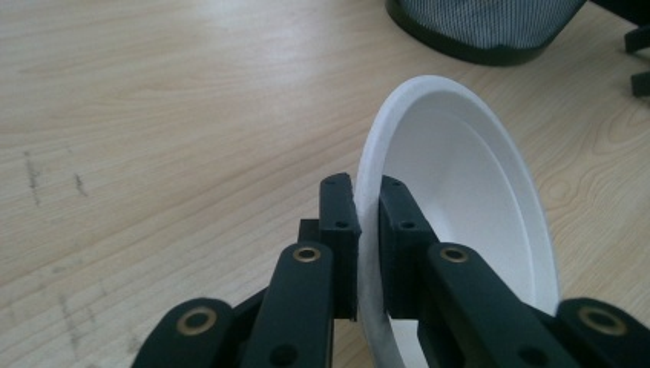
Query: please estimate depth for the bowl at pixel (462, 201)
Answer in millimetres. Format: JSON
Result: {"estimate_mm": 190}
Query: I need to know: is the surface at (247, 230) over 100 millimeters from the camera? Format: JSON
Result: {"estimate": true}
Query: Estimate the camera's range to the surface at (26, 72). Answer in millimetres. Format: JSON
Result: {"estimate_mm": 236}
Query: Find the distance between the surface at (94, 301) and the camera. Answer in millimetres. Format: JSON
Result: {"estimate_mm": 159}
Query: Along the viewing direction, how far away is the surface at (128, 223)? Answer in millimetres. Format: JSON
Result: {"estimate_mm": 184}
